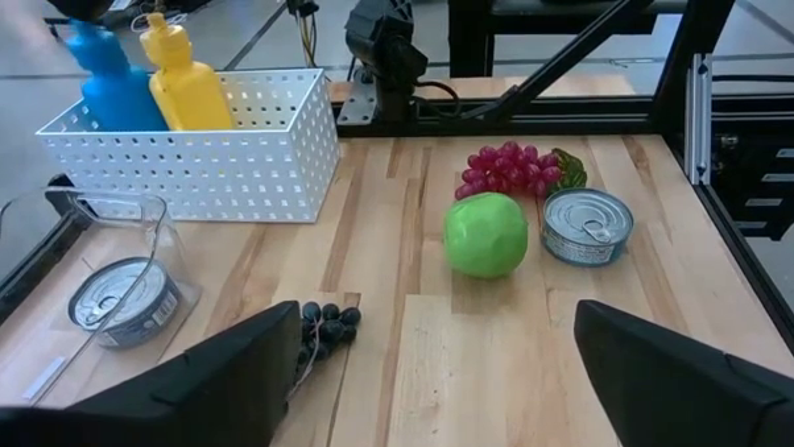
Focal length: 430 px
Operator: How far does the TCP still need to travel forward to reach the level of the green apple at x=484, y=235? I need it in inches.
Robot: 10.1 inches
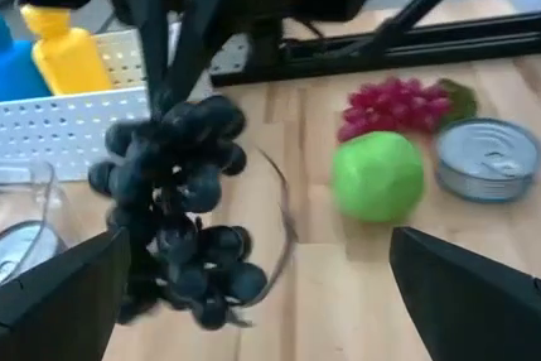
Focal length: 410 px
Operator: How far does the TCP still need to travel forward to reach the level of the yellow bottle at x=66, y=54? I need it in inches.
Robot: 15.3 inches
